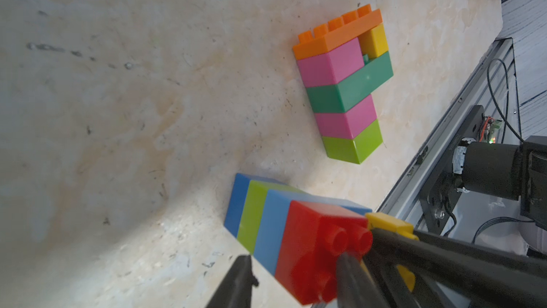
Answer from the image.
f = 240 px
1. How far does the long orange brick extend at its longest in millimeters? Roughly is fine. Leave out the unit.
65
